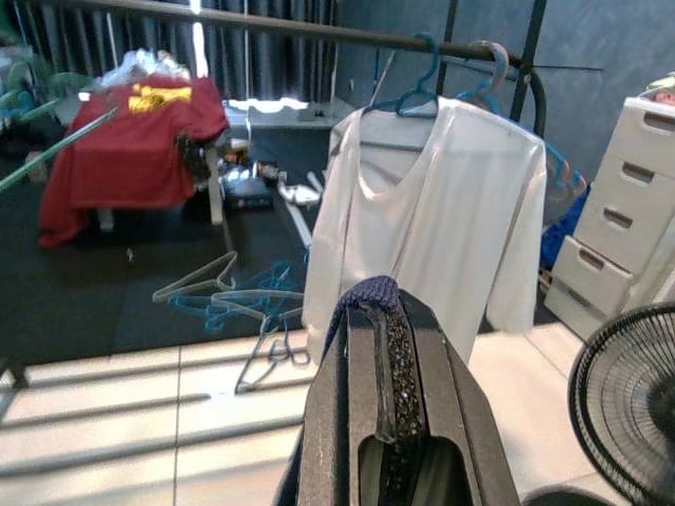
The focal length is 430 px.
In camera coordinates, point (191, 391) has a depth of 107 centimetres.
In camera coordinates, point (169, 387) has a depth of 107 centimetres.
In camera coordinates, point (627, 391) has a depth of 61 centimetres.
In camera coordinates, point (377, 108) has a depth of 58 centimetres.
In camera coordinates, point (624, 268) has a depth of 118 centimetres.
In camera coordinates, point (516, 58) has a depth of 61 centimetres.
